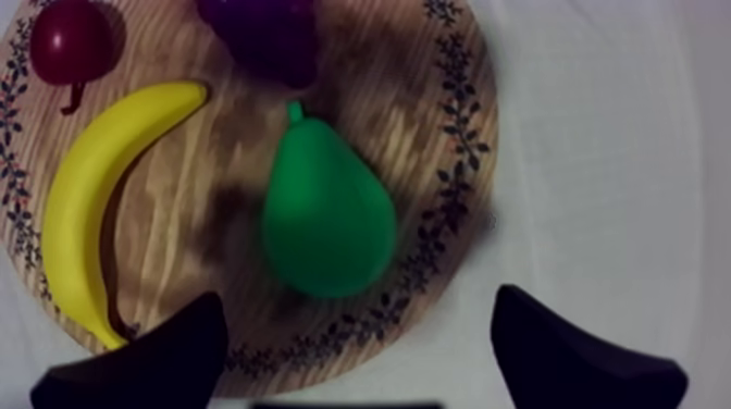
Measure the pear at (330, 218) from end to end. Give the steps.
Actual size ≈ 7.0 cm
Edge pixels: (314, 296), (347, 144)
Size in the image = √((347 − 314)² + (296 − 144)²) = 156 px
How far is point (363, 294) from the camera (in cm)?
22.3
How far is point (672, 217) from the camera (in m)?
0.273
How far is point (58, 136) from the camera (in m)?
0.186
